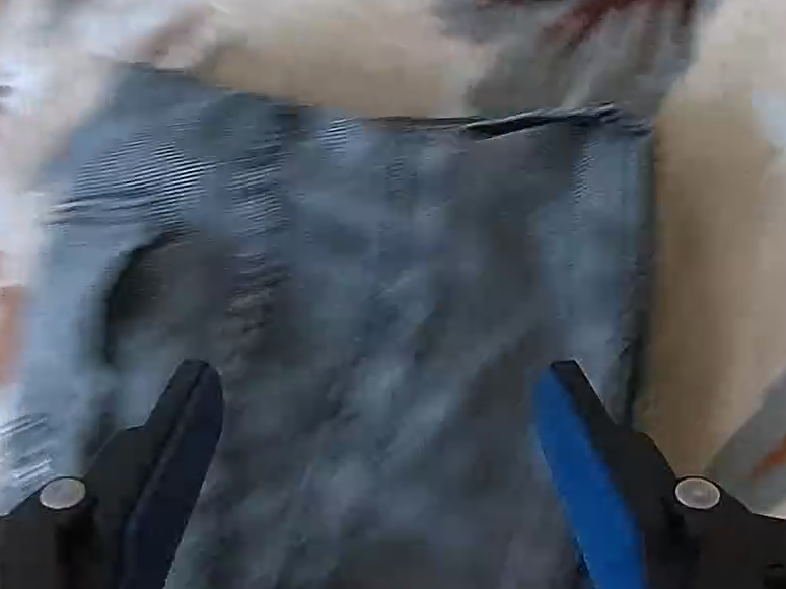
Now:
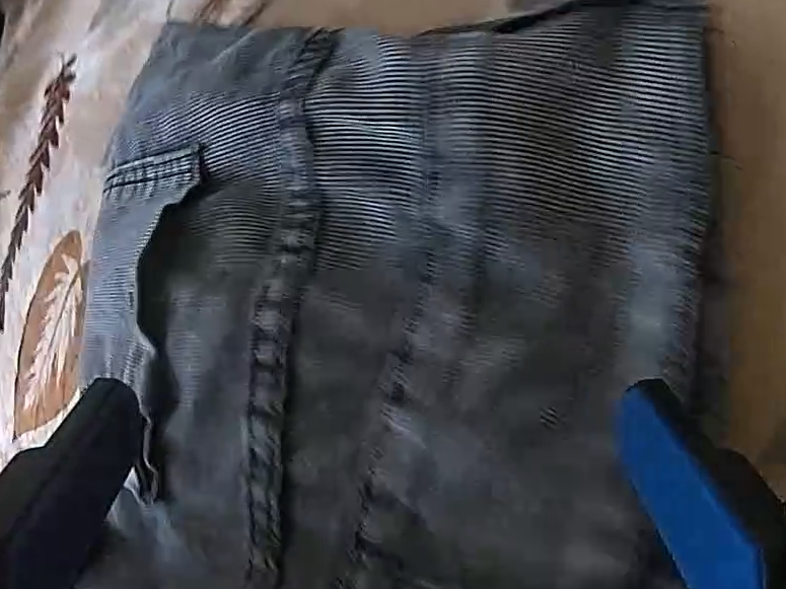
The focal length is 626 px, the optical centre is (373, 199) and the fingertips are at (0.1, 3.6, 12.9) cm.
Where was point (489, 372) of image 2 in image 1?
[427, 439]
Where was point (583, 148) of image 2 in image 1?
[530, 246]
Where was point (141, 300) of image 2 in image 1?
[88, 337]
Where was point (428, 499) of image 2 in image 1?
[364, 546]
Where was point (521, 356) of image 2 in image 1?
[458, 426]
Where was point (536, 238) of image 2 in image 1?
[479, 322]
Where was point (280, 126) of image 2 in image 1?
[245, 192]
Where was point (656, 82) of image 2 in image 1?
[602, 194]
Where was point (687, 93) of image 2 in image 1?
[629, 213]
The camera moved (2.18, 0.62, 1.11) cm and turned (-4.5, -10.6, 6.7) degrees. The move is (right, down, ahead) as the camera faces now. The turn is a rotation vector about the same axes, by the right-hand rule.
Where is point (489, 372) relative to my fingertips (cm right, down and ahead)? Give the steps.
Match in image 1: (427, 439)
Lens distortion: small
With the camera's turn undone = (427, 439) rotated by (4.5, 10.6, -6.7) degrees = (569, 377)
Shift in x = 569 - 489 = 80 px
Pixels from centre = 569 - 373 = 196 px
Depth = (focal length * move right - pixels from centre * move ahead) / shift = (626 * 2.18 - 196 * 1.11) / 80 = (1364.68 - 217.56) / 80 = 1147.12 / 80 = 14.3 cm
Right of the camera: about 2.7 cm
Down from the camera: about 4.1 cm
From the fingertips = (right, down, depth) - fingertips = (2.7, 4.1, 14.3) - (0.1, 3.6, 12.9) = (2.6, 0.5, 1.4) cm
Between the fingers? maybe
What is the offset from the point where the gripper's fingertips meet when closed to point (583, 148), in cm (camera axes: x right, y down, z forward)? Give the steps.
Match in image 1: (530, 246)
Lens distortion: small
With the camera's turn undone = (530, 246) rotated by (4.5, 10.6, -6.7) degrees = (662, 171)
Shift in x = 662 - 583 = 79 px
Pixels from centre = 662 - 373 = 289 px
Depth = (focal length * move right - pixels from centre * move ahead) / shift = (626 * 2.18 - 289 * 1.11) / 79 = (1364.68 - 320.79) / 79 = 1043.89 / 79 = 13.2 cm
Right of the camera: about 4.6 cm
Down from the camera: about -1.1 cm
From the fingertips = (right, down, depth) - fingertips = (4.6, -1.1, 13.2) - (0.1, 3.6, 12.9) = (4.5, -4.7, 0.3) cm
Between the fingers? no
